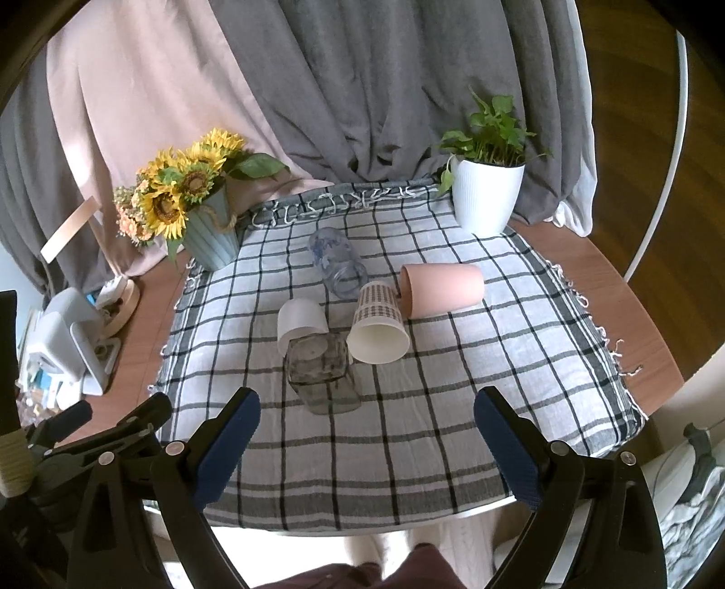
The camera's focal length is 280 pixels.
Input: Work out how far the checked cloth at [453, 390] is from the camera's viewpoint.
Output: 31.4 cm or so.
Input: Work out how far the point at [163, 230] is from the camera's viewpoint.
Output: 35.5 cm or so.
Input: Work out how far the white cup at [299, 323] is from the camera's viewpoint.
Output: 32.5 cm or so.
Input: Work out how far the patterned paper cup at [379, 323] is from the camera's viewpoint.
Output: 30.5 cm or so.
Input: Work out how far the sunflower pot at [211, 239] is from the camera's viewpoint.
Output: 47.2 cm or so.
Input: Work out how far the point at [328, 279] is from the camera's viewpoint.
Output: 39.8 cm or so.
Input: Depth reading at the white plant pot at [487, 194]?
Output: 42.4 cm.
